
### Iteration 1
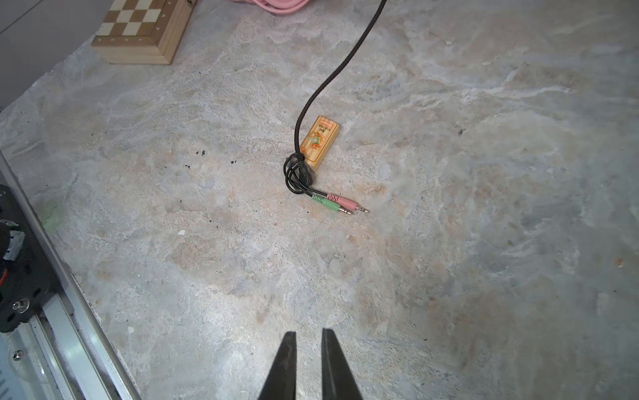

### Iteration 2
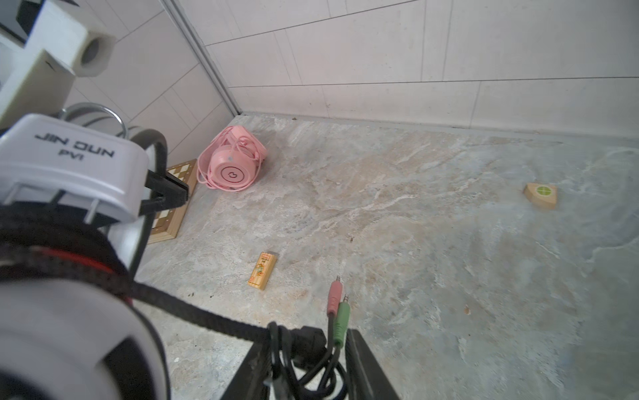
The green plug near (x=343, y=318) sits 11.4 cm from the camera.
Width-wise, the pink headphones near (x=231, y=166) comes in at 16.4 cm.
